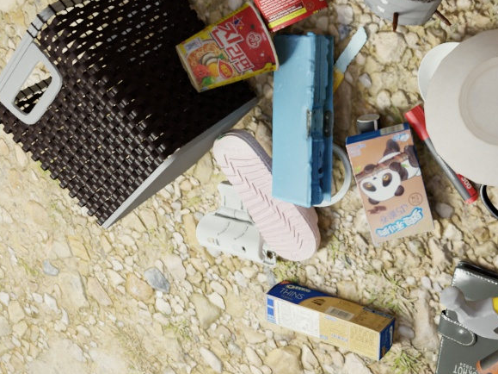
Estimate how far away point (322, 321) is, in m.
1.205
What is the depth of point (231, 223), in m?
1.195
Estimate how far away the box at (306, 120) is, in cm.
107.9
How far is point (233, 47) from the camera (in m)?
0.988
